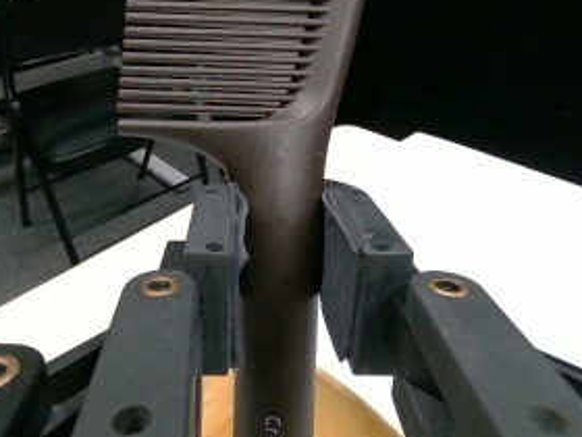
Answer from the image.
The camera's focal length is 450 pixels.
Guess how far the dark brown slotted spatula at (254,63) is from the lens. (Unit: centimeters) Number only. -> 9.9
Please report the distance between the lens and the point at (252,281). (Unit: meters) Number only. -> 0.102
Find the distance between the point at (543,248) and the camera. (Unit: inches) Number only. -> 15.1
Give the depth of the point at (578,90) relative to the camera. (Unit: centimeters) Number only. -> 91.0
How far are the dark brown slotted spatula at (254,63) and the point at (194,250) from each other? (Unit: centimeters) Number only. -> 4.7
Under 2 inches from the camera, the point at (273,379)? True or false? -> false
